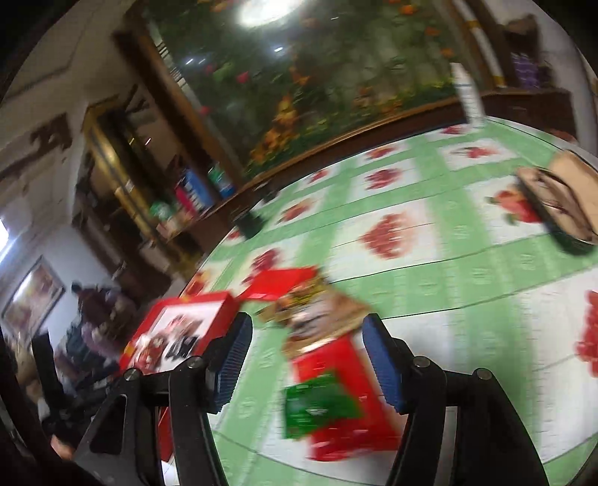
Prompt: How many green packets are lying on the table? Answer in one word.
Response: One

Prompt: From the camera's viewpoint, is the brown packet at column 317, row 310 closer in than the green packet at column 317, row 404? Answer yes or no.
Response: No

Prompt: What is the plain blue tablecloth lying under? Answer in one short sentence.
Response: The tablecloth isn't plain blue; it has green and white checks with red fruit pictures, and packets lie on it.

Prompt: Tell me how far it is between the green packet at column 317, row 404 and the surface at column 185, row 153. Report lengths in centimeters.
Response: About 184.9 centimetres

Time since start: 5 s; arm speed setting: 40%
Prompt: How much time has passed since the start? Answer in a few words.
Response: 5 seconds

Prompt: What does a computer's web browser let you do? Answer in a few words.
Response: View websites

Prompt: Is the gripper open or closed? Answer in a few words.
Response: It is open.

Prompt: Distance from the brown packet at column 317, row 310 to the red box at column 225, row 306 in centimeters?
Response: About 16.8 centimetres

